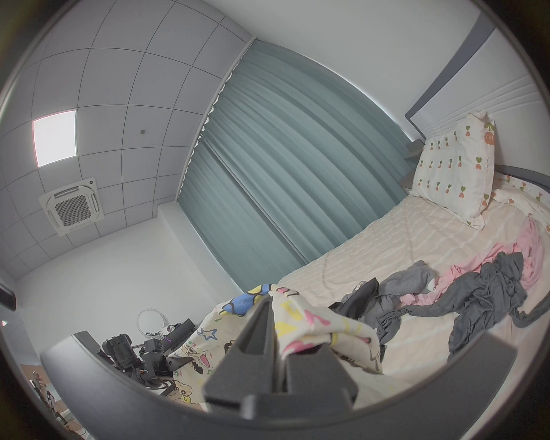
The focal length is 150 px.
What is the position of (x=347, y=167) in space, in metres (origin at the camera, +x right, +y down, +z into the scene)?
(0.706, -0.507, 1.300)

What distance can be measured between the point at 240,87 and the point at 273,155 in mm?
1106

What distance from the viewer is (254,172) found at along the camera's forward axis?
1.811m

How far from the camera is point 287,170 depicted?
1599 mm

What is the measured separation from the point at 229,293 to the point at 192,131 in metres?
2.911

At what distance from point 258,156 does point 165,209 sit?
241.4cm

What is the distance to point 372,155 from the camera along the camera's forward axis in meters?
1.157

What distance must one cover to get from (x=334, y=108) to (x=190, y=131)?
208.9 centimetres

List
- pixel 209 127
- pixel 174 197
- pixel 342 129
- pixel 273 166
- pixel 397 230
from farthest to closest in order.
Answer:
pixel 174 197
pixel 209 127
pixel 273 166
pixel 342 129
pixel 397 230

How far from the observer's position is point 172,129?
167.1 cm

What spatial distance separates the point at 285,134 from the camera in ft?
4.858

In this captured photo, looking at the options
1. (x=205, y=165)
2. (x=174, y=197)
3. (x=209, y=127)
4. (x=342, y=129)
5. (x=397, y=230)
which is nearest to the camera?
(x=397, y=230)

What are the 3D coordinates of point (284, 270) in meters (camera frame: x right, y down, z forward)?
(0.136, 0.714, 2.060)

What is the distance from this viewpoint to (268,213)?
6.196 feet

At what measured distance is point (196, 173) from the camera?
7.825 ft

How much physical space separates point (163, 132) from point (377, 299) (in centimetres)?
271.2

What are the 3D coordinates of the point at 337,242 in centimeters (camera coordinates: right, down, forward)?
(69.6, 24.2, 156.0)

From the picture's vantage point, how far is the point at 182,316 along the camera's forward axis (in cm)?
207.0

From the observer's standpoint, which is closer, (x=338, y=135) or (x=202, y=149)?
(x=338, y=135)

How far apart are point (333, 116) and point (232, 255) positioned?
2.492 m

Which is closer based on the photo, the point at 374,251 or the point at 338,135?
the point at 374,251

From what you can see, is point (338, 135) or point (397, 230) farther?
point (338, 135)

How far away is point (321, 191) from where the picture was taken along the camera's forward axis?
4.892 ft
